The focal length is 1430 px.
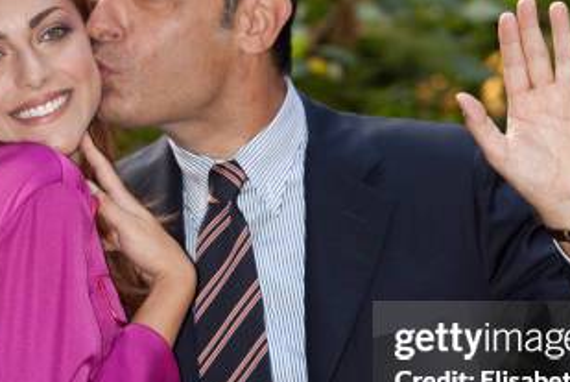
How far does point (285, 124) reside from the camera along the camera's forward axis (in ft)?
8.67

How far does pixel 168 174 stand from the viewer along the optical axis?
8.77 feet

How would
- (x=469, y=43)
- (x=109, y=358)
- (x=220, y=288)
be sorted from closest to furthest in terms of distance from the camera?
1. (x=109, y=358)
2. (x=220, y=288)
3. (x=469, y=43)

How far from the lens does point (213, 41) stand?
266 centimetres

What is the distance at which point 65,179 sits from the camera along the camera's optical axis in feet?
6.87

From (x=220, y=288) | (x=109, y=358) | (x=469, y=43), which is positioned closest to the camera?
(x=109, y=358)

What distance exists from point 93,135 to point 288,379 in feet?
1.97

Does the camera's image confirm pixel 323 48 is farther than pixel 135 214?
Yes

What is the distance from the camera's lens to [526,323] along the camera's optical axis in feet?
8.03

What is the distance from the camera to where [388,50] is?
4.18 m

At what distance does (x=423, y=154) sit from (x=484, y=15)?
1593 millimetres

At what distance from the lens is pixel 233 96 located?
266cm

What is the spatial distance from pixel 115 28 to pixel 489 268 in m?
0.78

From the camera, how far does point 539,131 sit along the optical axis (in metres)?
2.26

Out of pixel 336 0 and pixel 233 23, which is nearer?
pixel 233 23

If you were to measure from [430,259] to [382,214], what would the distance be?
4.5 inches

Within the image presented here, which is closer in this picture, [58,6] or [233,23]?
[58,6]

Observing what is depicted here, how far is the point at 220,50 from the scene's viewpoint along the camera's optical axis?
8.75 feet

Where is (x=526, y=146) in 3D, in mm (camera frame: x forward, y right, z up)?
(2256, 380, 69)

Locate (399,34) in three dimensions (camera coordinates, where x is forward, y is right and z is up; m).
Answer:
(4.13, 0.33, 0.45)

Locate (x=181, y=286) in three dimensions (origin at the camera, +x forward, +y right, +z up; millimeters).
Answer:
(2208, -160, -148)

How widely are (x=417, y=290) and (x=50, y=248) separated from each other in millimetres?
685

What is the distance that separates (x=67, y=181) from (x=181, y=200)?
56 centimetres
